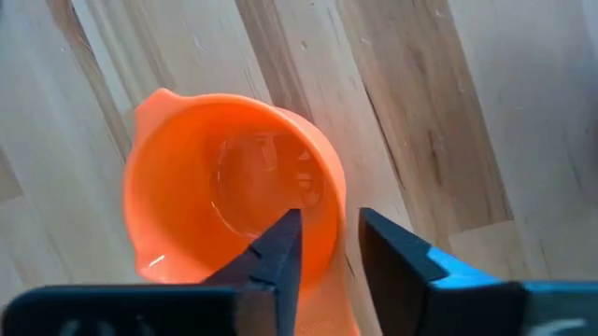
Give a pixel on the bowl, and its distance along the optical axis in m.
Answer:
[224, 196], 0.147 m

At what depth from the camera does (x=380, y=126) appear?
143mm

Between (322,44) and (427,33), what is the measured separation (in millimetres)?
46

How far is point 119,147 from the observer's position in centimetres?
17.7

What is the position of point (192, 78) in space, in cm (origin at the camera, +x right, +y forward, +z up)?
(-5.9, 15.9, 4.8)

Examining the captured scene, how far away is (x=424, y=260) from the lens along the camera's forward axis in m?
0.067

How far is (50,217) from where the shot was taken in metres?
0.198

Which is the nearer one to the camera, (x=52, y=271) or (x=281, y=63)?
(x=281, y=63)

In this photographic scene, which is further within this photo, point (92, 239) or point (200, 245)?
point (92, 239)

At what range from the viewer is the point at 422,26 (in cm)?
13.1

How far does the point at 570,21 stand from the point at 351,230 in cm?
12.7

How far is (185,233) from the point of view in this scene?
12.5 centimetres

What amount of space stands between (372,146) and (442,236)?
56 mm

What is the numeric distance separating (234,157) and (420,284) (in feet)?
0.342

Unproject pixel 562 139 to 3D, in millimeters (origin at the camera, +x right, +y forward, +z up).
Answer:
(110, 128, 13)

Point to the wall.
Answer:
[329, 233]

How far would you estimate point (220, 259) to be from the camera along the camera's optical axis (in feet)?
0.423

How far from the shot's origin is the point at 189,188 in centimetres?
13.1

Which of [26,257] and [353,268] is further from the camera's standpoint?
[26,257]
